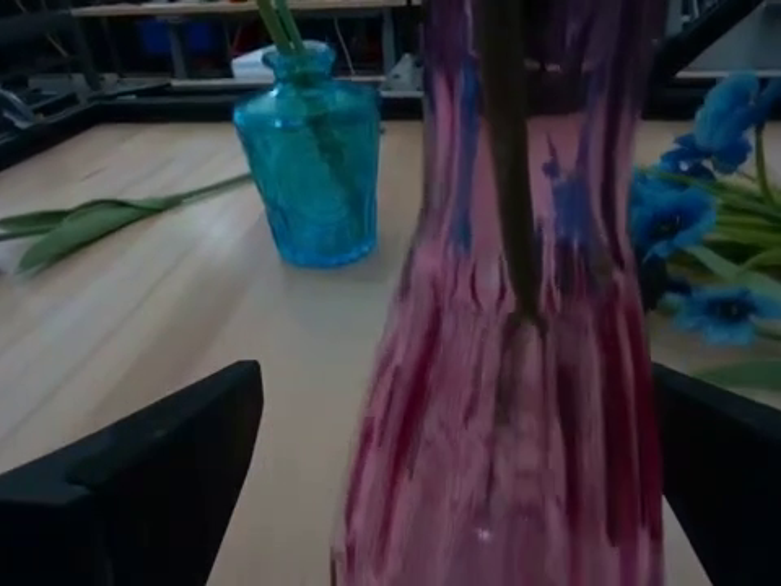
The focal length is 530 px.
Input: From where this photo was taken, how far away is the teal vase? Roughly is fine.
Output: Roughly 23 centimetres from the viewpoint.
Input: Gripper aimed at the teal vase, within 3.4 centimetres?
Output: no
